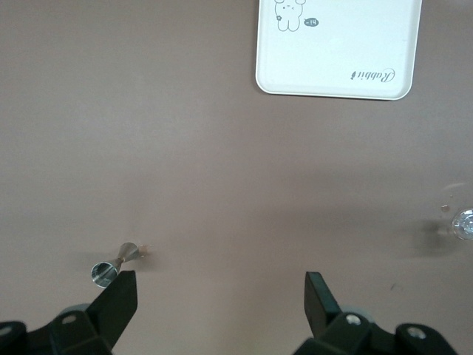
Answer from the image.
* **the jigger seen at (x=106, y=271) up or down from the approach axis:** down
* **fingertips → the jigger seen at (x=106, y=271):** 17 inches
